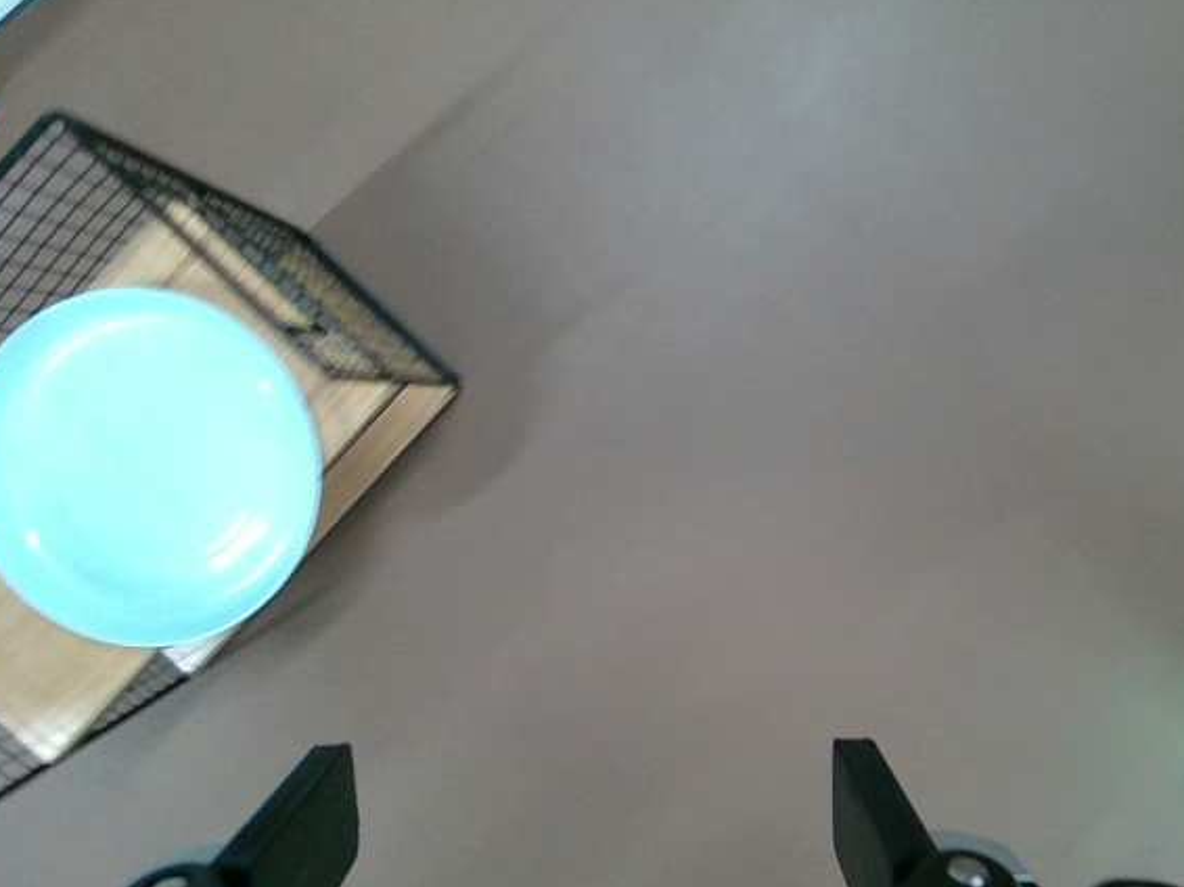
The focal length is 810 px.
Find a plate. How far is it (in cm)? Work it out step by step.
Position in the image: (147, 457)
Endpoints: (146, 289), (146, 645)
Span in pixels = 645 - 289 = 356 px
True span: about 18.3 cm
Depth = focal length * true span / span in pixels = 810 * 18.3 / 356 = 41.6 cm
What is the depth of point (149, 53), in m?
0.559
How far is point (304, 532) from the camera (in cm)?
41.7
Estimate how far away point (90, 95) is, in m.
0.562
